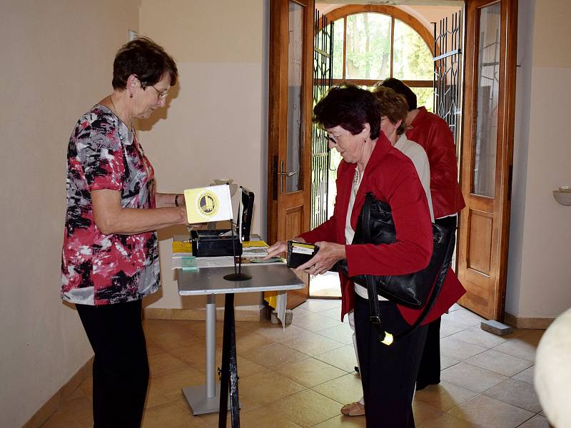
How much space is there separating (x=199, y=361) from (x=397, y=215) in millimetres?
2396

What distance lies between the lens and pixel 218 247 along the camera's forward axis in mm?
2422

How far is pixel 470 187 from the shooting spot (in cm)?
474

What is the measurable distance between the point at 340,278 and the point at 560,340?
6.20ft

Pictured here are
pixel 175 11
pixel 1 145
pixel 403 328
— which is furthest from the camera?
pixel 175 11

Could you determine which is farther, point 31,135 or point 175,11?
point 175,11

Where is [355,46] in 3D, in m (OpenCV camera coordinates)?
(1.00, -2.40, 8.12)

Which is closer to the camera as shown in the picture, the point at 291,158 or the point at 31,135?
the point at 31,135

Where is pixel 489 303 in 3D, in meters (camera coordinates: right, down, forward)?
(1.60, 0.71, 4.46)

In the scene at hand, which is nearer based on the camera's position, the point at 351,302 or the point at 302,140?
the point at 351,302

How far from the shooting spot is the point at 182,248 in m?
2.60

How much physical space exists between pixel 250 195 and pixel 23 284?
1.20 metres

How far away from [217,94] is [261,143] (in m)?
0.50

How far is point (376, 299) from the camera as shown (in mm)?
1725

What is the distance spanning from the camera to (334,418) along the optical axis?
116 inches

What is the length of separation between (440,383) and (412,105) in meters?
1.66

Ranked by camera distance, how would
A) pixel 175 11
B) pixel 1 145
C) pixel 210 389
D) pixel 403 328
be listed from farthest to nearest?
1. pixel 175 11
2. pixel 210 389
3. pixel 1 145
4. pixel 403 328

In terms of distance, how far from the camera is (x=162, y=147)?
436 cm

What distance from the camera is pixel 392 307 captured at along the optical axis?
179 centimetres

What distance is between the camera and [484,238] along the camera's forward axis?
14.9ft

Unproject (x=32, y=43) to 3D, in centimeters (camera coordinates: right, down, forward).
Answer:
(-118, -80, 264)

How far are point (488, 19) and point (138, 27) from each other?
2.73 metres

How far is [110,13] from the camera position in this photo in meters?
3.66
